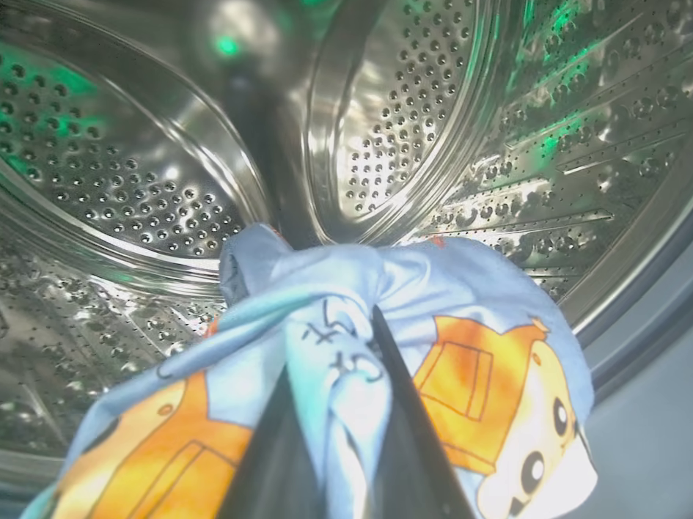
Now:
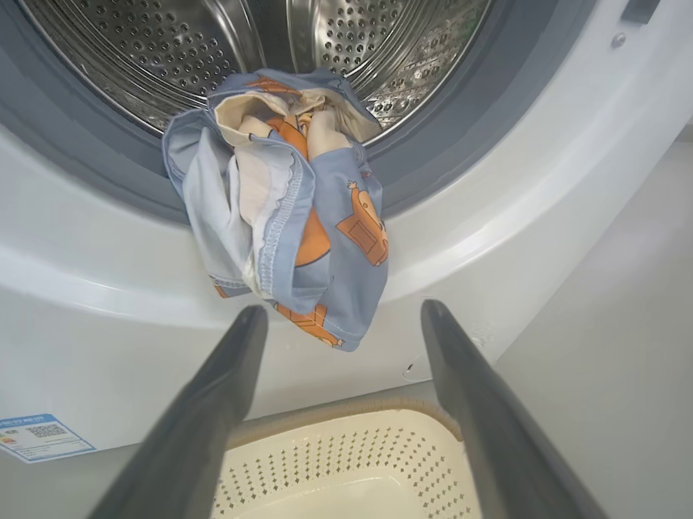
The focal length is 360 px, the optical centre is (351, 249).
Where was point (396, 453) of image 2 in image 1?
out of view
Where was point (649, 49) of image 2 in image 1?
out of view
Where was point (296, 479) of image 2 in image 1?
out of view
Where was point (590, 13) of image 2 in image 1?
out of view
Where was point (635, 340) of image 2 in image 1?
out of view
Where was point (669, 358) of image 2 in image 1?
out of view
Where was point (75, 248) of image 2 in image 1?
out of view
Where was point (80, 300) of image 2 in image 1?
out of view
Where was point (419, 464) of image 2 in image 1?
out of view
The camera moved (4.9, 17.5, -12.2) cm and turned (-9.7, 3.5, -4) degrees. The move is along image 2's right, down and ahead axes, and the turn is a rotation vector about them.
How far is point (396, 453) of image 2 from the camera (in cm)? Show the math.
Match in image 1: out of view, so can't triangulate
Depth by eye ≈ 37.4 cm
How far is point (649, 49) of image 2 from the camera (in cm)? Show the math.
Match in image 1: out of view, so can't triangulate
Depth by eye ≈ 20.8 cm
